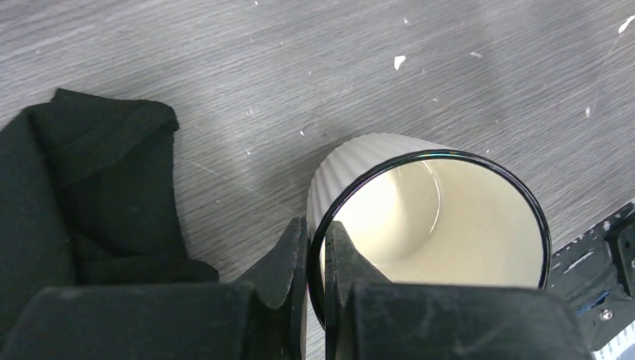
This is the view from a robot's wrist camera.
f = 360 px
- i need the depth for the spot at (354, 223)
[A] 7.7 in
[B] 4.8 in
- A
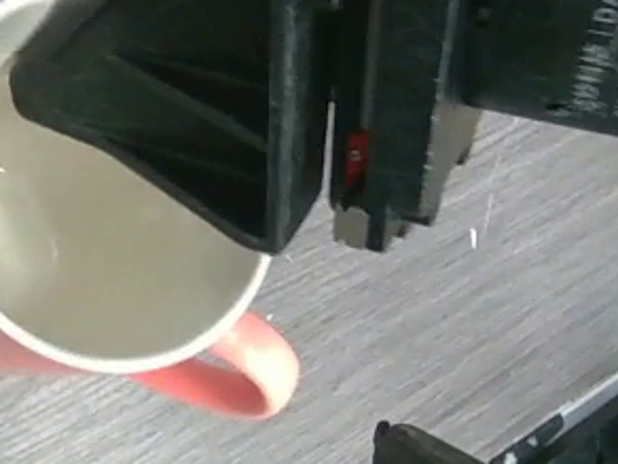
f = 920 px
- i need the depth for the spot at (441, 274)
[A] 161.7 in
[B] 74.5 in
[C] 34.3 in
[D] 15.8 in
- D
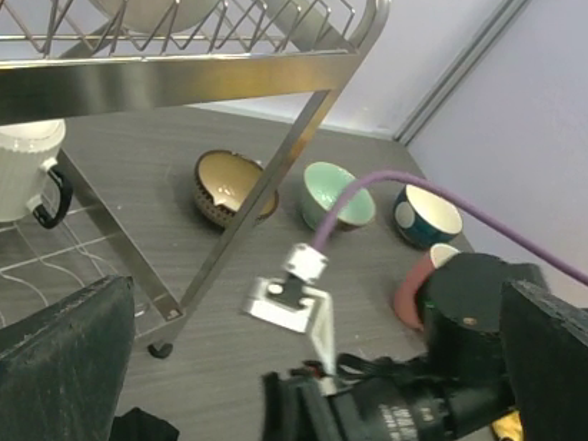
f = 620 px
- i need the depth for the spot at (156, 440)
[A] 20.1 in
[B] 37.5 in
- A
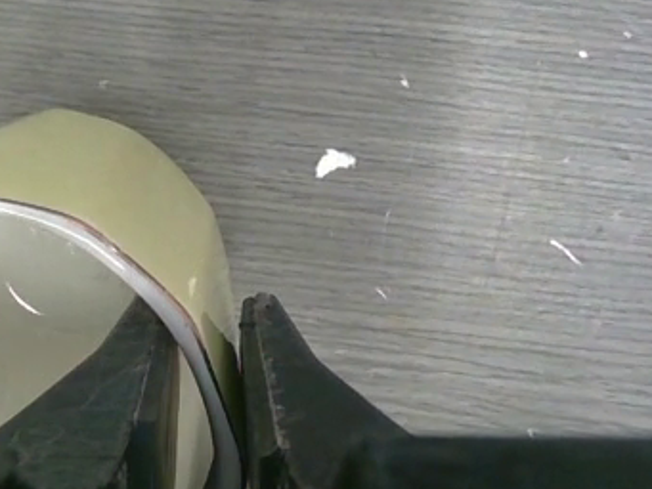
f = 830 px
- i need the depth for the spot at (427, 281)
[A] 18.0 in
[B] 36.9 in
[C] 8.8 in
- C
